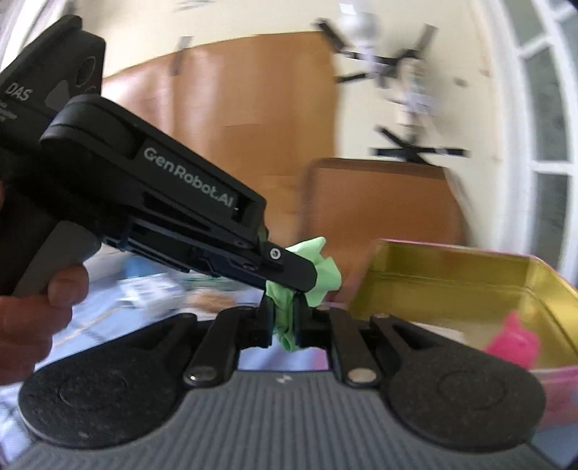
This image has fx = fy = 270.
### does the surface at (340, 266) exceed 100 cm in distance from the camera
no

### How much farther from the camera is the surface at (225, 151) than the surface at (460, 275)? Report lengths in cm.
Estimated 23.3 cm.

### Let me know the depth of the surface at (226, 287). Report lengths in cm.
It's 44.1 cm away.

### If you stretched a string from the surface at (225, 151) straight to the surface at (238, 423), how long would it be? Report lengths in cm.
Estimated: 64.0 cm.

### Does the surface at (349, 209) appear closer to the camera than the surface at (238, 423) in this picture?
no

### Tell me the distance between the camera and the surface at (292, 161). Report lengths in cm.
Depth: 59.6 cm.

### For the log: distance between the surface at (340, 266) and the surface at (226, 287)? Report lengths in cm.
It comes to 24.2 cm.

